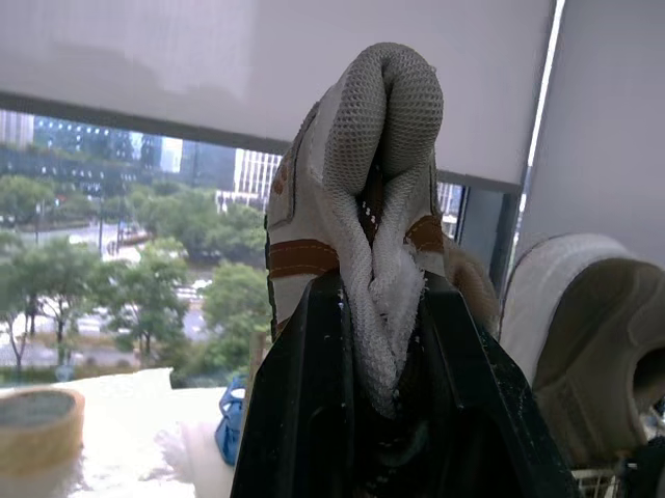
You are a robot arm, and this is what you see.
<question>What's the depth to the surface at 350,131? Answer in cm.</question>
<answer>The depth is 7.8 centimetres.</answer>
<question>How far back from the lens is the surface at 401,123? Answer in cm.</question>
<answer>8.0 centimetres, roughly.</answer>
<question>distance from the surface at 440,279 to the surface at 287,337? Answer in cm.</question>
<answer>Straight line: 3.3 centimetres.</answer>
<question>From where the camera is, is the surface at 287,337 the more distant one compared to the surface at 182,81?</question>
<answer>No</answer>
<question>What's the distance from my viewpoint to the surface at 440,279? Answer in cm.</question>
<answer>8.2 centimetres from the camera.</answer>
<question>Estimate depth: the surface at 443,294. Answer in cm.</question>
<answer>It's roughly 7.6 centimetres from the lens.</answer>
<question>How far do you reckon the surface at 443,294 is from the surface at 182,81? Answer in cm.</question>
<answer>About 86.7 centimetres, straight-line.</answer>
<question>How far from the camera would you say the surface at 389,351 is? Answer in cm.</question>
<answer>6.9 centimetres.</answer>
